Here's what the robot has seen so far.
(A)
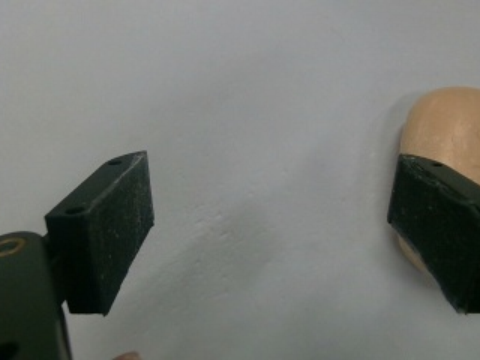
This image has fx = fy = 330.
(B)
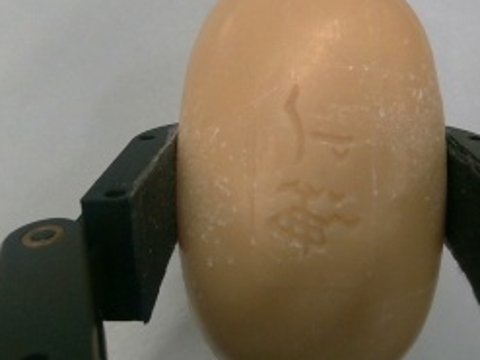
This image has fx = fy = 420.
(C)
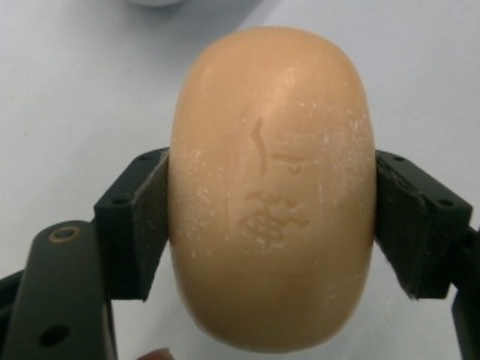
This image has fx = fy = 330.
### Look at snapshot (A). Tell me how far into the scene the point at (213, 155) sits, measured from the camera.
16.1 cm.

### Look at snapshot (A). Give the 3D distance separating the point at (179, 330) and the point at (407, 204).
9.7 cm.

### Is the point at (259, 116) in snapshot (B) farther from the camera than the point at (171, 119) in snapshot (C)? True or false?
False.

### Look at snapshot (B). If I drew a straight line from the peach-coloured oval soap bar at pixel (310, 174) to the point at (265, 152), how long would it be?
0.9 cm.

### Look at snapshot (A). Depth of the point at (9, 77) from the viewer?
18.3 cm.

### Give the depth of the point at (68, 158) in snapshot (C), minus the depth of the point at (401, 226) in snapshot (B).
10.1 cm.

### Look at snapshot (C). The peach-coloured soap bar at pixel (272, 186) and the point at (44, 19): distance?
18.4 cm.

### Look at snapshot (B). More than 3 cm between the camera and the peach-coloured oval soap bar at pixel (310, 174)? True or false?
True.

